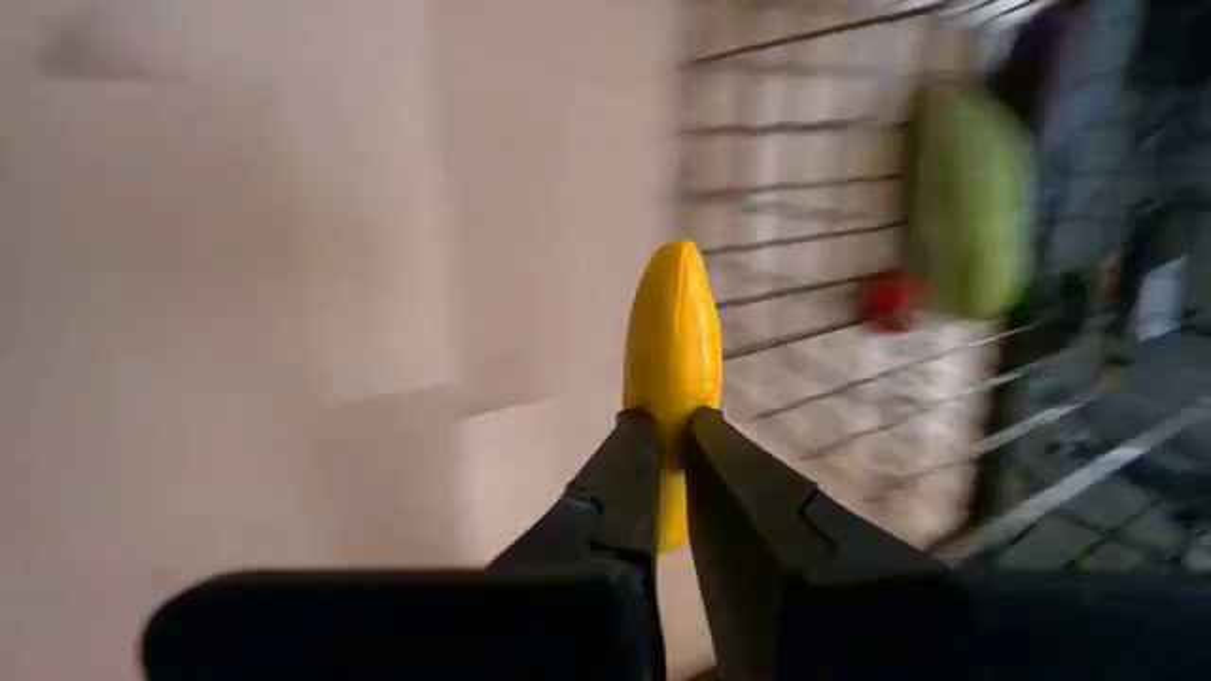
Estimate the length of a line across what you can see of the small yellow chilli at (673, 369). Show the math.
Physical size ~ 5.4 cm
Opposite edges: (665, 551), (679, 243)
Size in pixels = sqrt((679 - 665)**2 + (551 - 243)**2) = 308 px
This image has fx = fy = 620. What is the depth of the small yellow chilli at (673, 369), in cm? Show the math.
Depth = focal length * physical size / size in pixels = 620 * 5.4 / 308 = 10.9 cm
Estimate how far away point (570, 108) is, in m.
0.223
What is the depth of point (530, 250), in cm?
22.8
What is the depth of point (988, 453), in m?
0.449
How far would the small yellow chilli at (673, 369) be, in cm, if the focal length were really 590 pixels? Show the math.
Depth = focal length * physical size / size in pixels = 590 * 5.4 / 308 = 10.3 cm
